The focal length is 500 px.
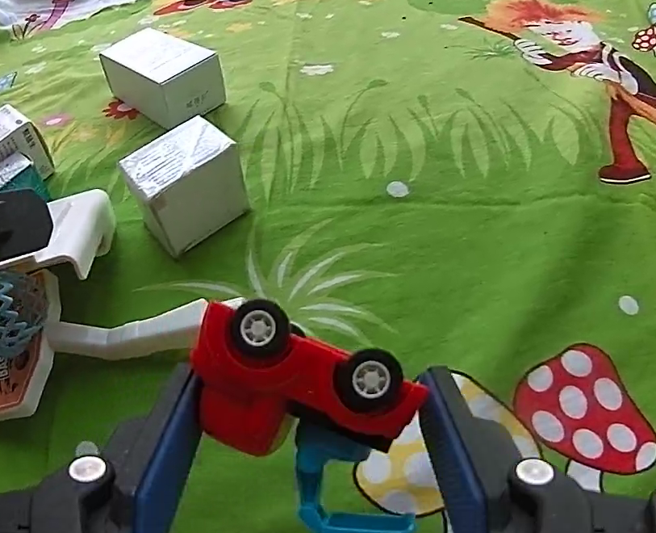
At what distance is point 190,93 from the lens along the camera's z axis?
26.5cm

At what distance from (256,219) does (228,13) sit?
25.6cm

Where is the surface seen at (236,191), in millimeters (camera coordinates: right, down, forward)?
(-41, -33, 216)

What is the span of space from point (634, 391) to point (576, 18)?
0.349m

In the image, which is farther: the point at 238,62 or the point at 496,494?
the point at 238,62

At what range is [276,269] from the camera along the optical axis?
20.9cm

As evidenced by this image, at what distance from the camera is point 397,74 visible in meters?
0.301

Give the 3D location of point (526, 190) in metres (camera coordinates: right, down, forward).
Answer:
(0.099, -0.037, 0.231)

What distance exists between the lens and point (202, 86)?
0.879 feet

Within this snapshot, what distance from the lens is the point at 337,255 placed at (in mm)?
213

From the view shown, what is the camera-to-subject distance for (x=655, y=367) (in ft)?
0.555

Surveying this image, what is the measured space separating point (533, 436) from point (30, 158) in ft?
0.864

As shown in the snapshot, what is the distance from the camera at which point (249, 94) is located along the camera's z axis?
0.296 meters

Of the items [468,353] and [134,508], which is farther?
[468,353]

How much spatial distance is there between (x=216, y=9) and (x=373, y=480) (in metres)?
0.401

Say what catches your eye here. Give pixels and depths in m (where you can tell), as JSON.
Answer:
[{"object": "red toy truck", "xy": [297, 379], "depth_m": 0.101}, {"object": "hoop", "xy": [79, 233]}, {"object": "green cartoon cloth", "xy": [466, 194], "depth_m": 0.232}]

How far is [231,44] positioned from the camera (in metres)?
0.344

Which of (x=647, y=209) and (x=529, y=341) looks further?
(x=647, y=209)
